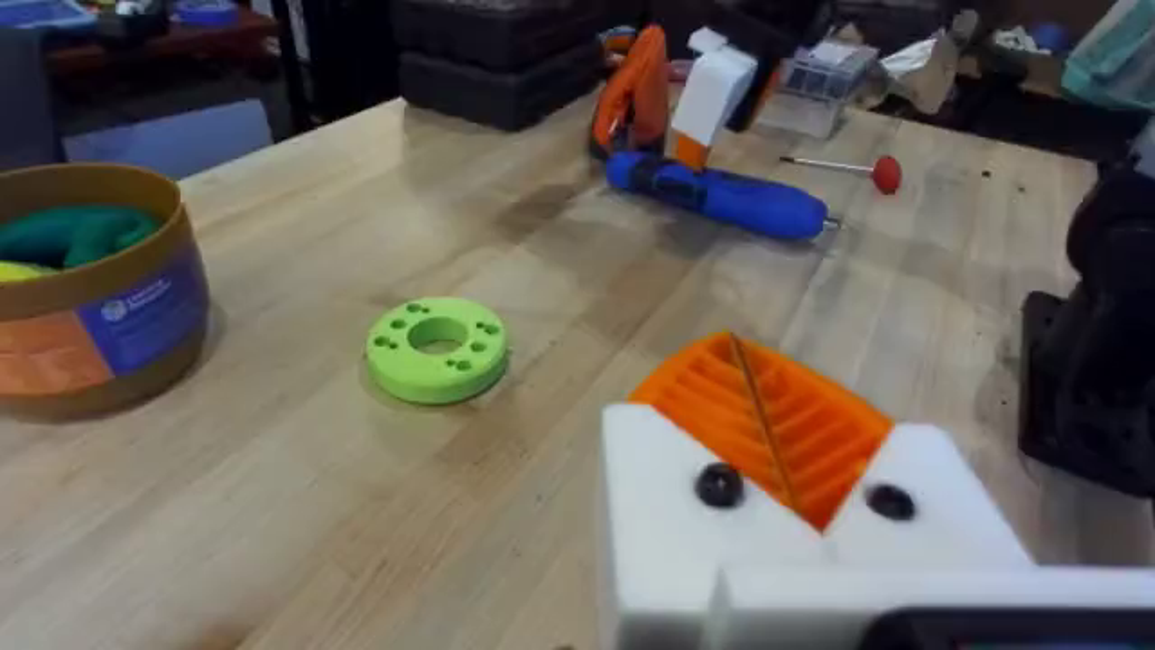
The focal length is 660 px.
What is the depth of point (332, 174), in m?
0.635
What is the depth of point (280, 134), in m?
1.627
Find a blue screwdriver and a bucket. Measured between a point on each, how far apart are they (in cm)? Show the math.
Blue screwdriver: at (764, 206), depth ≈ 56.5 cm
Bucket: at (101, 322), depth ≈ 33.8 cm
Offset in the image plane ≈ 41.9 cm
Depth offset = 56.5 − 33.8 = 22.7 cm
Straight-line distance = √(offset in the image plane² + depth offset²) = √(41.9² + 22.7²) = 47.7 cm
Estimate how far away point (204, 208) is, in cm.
56.9
